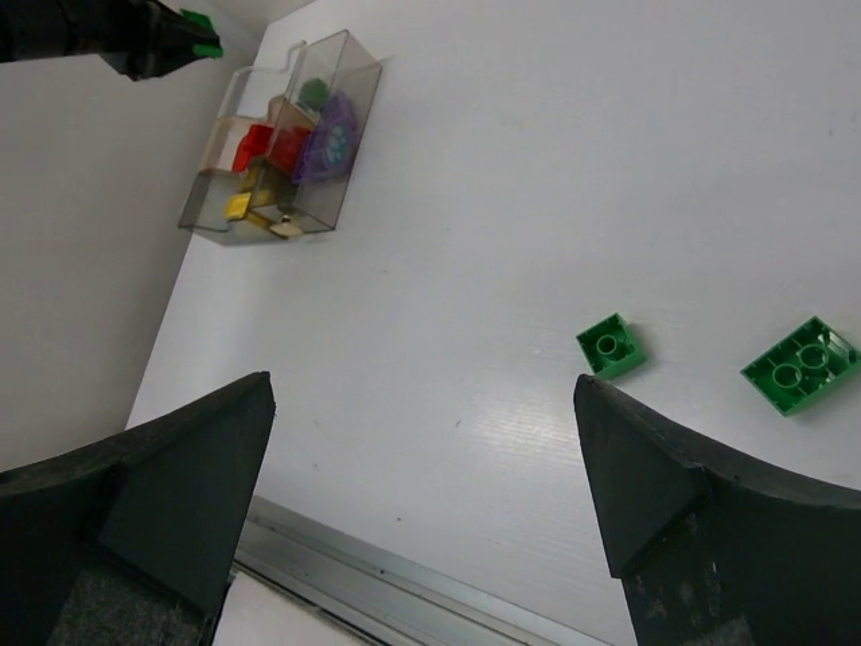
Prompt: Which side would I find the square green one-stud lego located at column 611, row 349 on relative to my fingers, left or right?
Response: Right.

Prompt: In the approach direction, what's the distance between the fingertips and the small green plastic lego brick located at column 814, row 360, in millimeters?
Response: 81 millimeters.

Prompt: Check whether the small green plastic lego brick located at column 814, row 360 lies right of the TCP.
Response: Yes.

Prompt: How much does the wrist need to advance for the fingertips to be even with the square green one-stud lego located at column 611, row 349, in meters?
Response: 0.127 meters.

